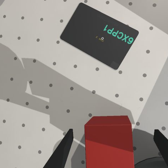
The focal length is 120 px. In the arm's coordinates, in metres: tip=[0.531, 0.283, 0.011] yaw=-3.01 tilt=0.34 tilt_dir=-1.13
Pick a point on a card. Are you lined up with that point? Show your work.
Card: pixel (99, 35)
Going straight down, the gripper lands at: (113, 127)
Offset right in the picture ≈ -0.016 m
Offset up in the picture ≈ 0.112 m
Picture right, in the arm's axes = (cos(yaw), sin(yaw)) = (cos(-3.01), sin(-3.01)) = (-0.991, -0.131)
Picture up, in the arm's axes = (-sin(yaw), cos(yaw)) = (0.131, -0.991)
Move = offset right · picture right + offset up · picture up = -0.016 · (-0.991, -0.131) + 0.112 · (0.131, -0.991) = (0.031, -0.109) m
New position = tip + move = (0.531, 0.283) + (0.031, -0.109) = (0.562, 0.174) m
Distance to move = √(0.031² + (-0.109)²) = 0.113 m
Lined up (within 0.02 m)? 0.113 ≥ 0.02, so no
